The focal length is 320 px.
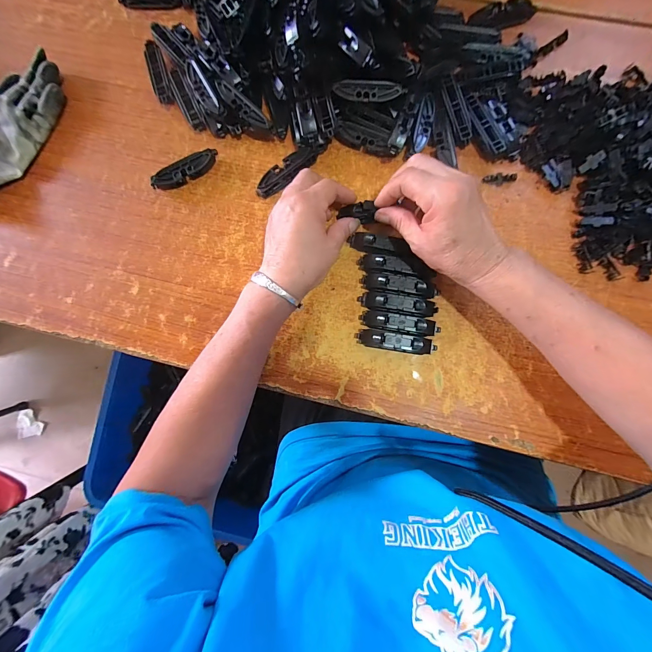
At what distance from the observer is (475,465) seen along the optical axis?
394mm

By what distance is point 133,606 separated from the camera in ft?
0.56

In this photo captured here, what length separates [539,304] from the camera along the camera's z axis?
259 millimetres

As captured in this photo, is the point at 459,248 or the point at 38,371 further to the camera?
the point at 38,371

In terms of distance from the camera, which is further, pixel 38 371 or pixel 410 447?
pixel 38 371

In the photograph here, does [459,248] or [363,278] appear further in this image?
[363,278]

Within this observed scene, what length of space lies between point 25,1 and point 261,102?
1.154 ft

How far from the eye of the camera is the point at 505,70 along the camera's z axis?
0.35m

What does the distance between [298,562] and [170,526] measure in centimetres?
9.6

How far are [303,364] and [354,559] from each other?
0.18 m

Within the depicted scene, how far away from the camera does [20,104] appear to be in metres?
0.37

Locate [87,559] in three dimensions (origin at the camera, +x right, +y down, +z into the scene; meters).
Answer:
(-0.158, 0.154, 0.210)

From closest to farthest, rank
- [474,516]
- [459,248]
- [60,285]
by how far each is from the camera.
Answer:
[474,516] < [459,248] < [60,285]

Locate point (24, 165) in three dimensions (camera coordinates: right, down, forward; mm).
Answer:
(-360, -192, 379)

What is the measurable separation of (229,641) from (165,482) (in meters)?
0.12

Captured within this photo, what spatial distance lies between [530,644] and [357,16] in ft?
1.70

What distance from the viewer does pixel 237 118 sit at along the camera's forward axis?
0.35 metres

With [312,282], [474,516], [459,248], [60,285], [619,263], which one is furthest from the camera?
[60,285]

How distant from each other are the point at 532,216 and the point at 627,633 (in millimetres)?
343

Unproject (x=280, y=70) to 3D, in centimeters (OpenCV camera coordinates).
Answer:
(-4.8, -27.0, 33.6)

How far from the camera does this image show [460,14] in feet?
1.19

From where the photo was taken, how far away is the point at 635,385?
0.23 meters

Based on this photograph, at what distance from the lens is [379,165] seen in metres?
0.37
